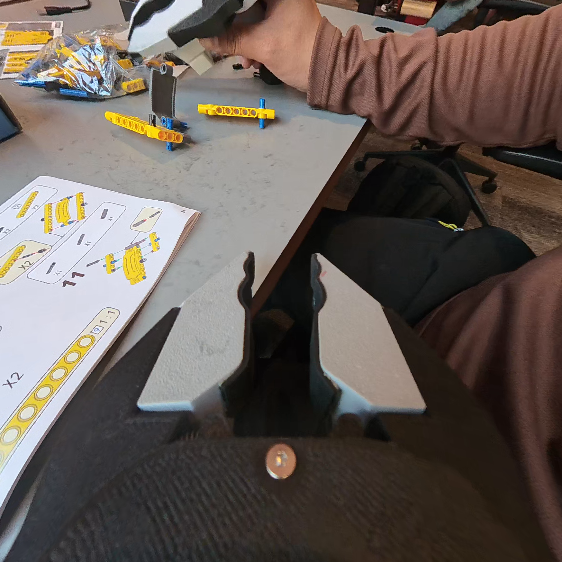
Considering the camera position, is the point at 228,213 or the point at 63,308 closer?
the point at 63,308

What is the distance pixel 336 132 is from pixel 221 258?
0.193 m

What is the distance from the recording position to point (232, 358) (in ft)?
0.246

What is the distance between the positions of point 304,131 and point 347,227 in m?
0.123

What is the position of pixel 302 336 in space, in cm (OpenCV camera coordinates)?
(2.3, 5.9, 27.5)

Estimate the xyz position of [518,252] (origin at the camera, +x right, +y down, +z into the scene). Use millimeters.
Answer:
(251, -30, 271)

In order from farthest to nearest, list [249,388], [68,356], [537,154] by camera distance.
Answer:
[537,154] > [68,356] > [249,388]

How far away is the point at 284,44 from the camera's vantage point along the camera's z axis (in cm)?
24.5

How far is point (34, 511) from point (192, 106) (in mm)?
323

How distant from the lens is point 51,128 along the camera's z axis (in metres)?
0.235

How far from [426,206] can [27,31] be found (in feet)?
2.625

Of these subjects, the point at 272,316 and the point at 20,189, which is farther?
the point at 272,316

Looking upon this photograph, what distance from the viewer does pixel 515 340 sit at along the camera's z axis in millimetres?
157

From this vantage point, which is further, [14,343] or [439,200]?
[439,200]

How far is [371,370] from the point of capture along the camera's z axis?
0.071 metres

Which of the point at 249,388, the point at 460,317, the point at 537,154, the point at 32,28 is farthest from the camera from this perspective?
the point at 32,28

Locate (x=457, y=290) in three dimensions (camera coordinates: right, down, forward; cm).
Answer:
(17.4, 1.0, 25.4)

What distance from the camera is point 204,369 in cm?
7.2

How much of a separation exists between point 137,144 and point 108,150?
0.024 metres

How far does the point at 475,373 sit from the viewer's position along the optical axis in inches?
6.76

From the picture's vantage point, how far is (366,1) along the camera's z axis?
72.4cm

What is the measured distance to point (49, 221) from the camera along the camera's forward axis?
17.5cm

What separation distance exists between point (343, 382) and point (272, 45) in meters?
0.309
